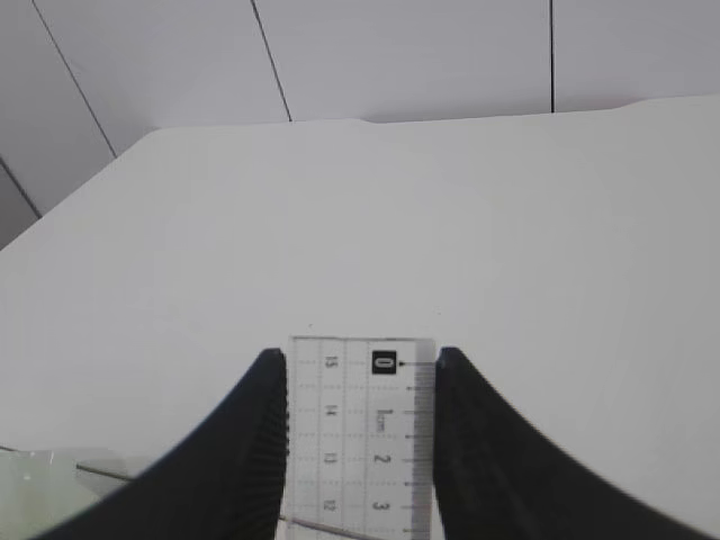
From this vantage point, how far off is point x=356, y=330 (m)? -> 0.490 meters
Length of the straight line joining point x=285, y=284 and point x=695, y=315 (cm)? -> 36.2 centimeters
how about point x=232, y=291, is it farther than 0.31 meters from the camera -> yep
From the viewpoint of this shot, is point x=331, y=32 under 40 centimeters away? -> nope
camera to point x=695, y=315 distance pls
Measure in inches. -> 16.5 inches
